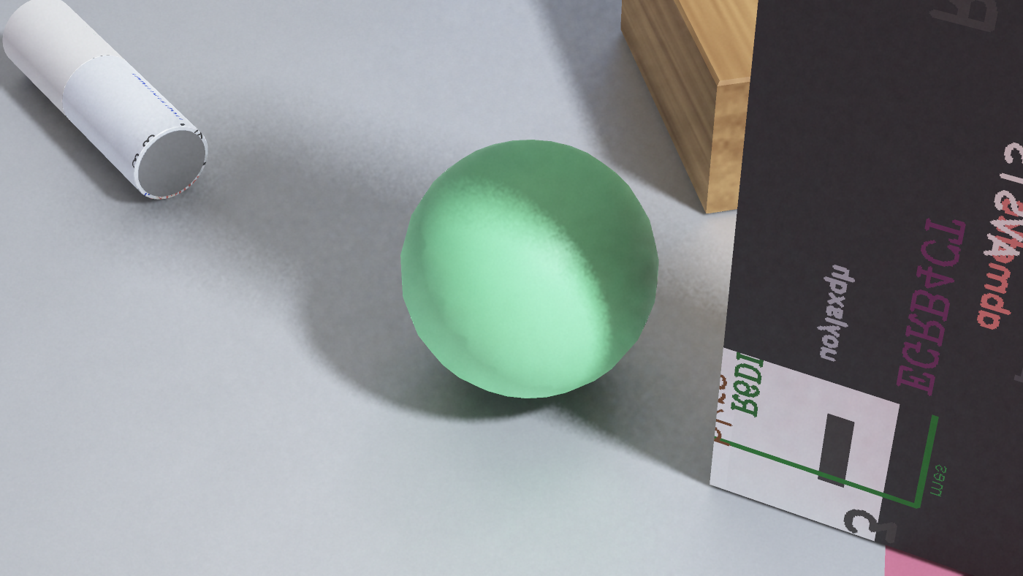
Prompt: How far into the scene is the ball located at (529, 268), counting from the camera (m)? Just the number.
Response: 0.426

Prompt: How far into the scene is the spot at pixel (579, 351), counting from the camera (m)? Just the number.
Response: 0.435

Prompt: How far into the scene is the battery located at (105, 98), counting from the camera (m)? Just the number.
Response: 0.513

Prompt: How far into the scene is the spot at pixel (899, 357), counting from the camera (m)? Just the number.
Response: 0.397

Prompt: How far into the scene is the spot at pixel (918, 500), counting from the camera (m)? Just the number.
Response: 0.419

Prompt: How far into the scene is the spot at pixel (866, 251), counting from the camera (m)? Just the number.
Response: 0.384

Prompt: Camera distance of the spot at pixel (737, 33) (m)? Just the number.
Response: 0.498

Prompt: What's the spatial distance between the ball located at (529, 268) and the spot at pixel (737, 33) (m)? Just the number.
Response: 0.105

